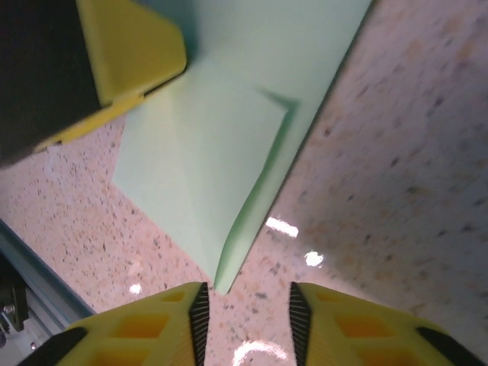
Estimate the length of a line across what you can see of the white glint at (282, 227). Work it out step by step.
Actual size ~ 1.3 cm
Edge pixels: (266, 220), (297, 233)
Apparent size = sqrt((297 - 266)**2 + (233 - 220)**2) = 34 px
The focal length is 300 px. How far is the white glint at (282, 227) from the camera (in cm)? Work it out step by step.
Distance from the camera = focal length * actual size / apparent size = 300 * 1.3 / 34 = 11.5 cm
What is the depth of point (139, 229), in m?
0.169
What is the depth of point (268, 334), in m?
0.127
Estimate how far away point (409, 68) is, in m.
0.079
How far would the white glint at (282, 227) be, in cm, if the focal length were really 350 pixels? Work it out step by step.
Distance from the camera = focal length * actual size / apparent size = 350 * 1.3 / 34 = 13.4 cm
